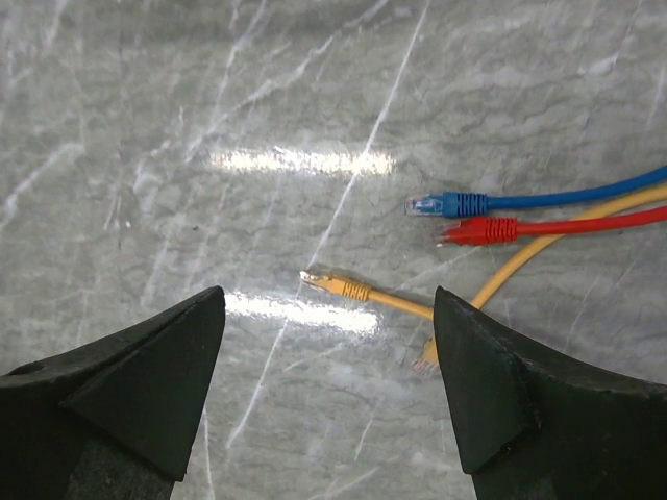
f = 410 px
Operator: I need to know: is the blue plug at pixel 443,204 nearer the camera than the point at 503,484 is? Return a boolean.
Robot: false
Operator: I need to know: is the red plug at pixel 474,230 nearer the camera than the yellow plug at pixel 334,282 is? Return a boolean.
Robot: true
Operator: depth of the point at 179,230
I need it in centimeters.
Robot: ~28.2 cm
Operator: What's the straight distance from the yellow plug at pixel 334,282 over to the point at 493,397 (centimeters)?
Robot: ~15.6 cm
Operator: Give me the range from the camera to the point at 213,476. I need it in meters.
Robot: ~0.292 m
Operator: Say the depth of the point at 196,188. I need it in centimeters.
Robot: ~27.5 cm
